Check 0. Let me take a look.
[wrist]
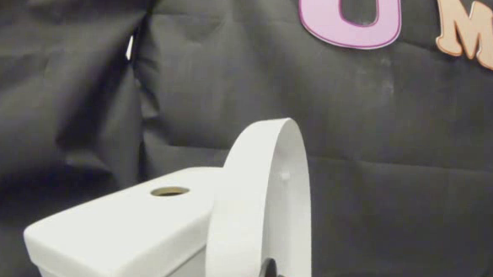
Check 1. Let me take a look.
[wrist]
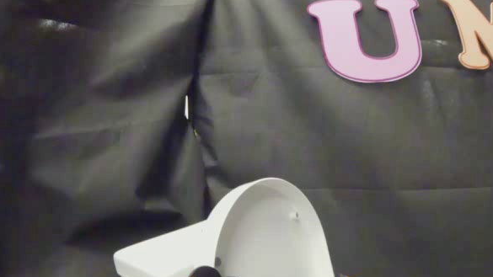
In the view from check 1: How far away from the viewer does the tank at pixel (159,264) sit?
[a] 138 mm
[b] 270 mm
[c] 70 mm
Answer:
[b]
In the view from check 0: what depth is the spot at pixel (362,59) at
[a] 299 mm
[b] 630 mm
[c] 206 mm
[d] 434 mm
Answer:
[b]
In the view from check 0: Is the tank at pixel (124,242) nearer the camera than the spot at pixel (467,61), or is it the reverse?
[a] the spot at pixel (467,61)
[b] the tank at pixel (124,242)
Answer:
[b]
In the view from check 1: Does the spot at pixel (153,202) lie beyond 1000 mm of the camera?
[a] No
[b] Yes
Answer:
[a]
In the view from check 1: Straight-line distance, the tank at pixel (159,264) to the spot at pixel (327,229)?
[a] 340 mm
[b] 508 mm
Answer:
[b]
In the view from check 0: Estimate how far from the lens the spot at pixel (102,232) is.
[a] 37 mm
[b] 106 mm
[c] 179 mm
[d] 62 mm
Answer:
[c]
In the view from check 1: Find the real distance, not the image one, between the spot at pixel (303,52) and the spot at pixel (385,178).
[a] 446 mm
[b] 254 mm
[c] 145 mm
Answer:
[a]
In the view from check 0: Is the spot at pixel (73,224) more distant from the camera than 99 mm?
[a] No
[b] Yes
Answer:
[b]
